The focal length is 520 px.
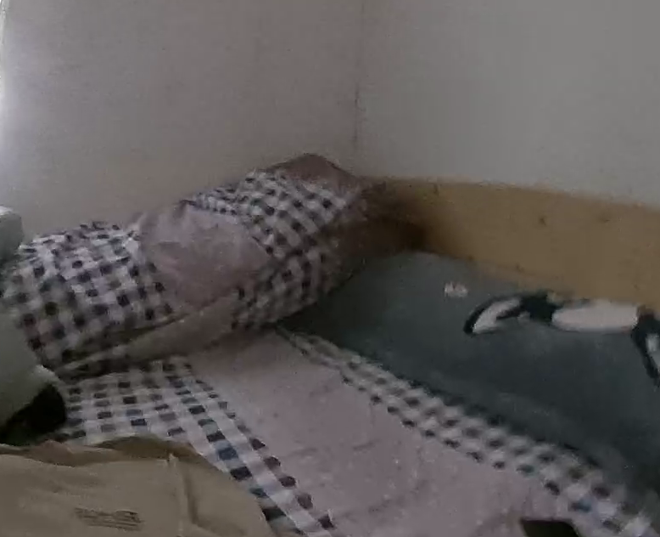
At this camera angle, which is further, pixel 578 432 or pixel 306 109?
pixel 306 109

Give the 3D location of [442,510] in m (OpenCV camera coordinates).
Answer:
(0.130, 0.284, 0.567)

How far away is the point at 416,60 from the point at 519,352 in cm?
107.5

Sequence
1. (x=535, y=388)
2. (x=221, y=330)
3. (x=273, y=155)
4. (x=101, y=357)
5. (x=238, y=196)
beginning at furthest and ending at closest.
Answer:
(x=273, y=155)
(x=238, y=196)
(x=221, y=330)
(x=101, y=357)
(x=535, y=388)

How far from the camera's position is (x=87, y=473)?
1.933ft

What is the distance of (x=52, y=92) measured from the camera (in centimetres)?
127.2

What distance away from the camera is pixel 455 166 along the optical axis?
141.0 cm

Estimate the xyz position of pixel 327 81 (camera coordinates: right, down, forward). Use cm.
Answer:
(-3.0, -63.8, 172.3)

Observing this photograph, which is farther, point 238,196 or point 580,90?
point 238,196

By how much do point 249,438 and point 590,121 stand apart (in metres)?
0.954

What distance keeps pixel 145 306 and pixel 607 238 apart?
0.926 meters

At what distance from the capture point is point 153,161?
4.786ft

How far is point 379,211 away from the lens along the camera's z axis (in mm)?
1316

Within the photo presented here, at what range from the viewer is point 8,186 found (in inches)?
49.12

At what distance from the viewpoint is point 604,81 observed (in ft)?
3.327

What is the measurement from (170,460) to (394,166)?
3.924 ft

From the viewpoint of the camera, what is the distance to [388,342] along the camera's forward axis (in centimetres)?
107.7

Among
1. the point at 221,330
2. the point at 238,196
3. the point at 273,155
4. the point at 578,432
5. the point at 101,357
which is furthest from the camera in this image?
the point at 273,155

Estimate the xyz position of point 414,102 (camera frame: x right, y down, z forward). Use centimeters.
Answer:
(23.4, -51.3, 154.3)

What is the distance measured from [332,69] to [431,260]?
850 millimetres

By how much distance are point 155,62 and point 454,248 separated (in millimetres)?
1014

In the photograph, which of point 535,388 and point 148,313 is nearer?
point 535,388

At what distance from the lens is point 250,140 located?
161.3cm
